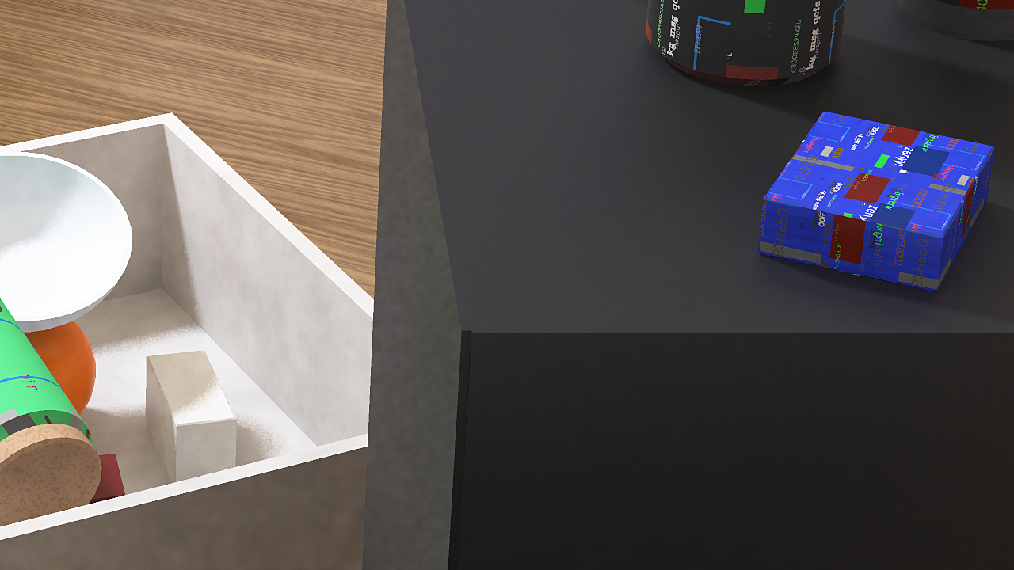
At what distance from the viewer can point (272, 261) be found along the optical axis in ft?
6.581

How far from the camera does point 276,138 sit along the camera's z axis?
4.403 m

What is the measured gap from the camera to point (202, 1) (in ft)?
15.626

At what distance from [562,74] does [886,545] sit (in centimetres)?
26.2

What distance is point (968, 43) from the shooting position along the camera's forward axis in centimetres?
149.1

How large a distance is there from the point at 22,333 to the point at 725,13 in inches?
20.98

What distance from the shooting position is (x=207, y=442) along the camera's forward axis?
194.2 centimetres

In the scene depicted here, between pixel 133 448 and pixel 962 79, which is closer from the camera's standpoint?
pixel 962 79

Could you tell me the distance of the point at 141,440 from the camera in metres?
2.000

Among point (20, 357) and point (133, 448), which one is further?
point (133, 448)

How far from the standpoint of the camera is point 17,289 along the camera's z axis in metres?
1.966

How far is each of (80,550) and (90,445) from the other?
0.059 metres

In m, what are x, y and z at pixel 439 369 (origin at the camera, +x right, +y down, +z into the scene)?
(-0.026, 0.033, 1.329)

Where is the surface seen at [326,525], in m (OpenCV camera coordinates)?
(-0.095, 0.127, 1.796)

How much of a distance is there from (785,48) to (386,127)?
244 mm

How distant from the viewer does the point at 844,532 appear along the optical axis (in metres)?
1.299

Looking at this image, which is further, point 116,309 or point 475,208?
point 116,309

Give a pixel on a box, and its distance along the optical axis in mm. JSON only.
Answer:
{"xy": [876, 201], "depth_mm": 1297}
